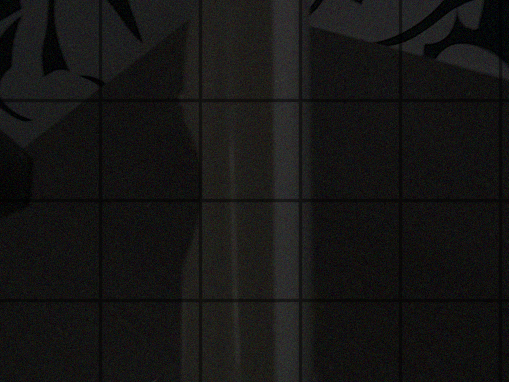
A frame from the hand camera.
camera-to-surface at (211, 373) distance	67 millimeters
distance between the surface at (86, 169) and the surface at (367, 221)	359 millimeters
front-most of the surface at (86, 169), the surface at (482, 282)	the surface at (482, 282)
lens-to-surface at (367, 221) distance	473 millimeters
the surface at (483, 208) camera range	462 millimeters
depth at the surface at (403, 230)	460 millimeters
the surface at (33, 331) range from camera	454 millimeters
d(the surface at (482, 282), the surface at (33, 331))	423 millimeters
